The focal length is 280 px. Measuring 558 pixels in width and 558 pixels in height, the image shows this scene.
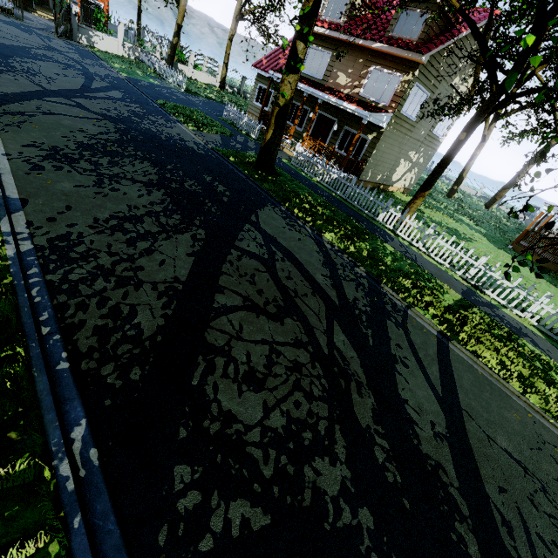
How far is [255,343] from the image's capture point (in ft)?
14.0

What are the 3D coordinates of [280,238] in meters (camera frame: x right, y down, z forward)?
(0.04, -1.09, 7.53)

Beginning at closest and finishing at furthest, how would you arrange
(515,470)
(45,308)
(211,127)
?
1. (45,308)
2. (515,470)
3. (211,127)

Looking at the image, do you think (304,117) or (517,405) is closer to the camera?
(517,405)

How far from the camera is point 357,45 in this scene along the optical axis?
49.5 feet

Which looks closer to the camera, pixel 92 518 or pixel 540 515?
pixel 92 518

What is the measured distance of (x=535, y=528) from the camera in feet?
11.6

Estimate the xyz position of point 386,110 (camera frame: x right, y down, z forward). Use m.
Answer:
(5.59, -8.76, 14.48)

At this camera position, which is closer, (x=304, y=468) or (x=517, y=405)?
(x=304, y=468)

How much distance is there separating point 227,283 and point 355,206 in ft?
30.5

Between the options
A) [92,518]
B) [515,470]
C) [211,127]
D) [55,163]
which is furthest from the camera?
[211,127]

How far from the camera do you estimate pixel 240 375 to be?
12.3 feet

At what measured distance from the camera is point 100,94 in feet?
40.9

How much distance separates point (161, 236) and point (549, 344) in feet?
36.1

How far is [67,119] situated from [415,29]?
1531 centimetres

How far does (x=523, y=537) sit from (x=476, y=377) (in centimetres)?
285

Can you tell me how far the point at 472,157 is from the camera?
28.8 m

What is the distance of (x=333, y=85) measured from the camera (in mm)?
16422

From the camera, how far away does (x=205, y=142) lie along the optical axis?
40.9 feet

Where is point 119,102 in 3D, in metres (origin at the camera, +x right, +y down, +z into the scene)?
(-7.20, -7.94, 12.55)

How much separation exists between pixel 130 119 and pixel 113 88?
533cm

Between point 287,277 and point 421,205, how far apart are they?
1642 centimetres

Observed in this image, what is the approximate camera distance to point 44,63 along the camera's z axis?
1320 cm
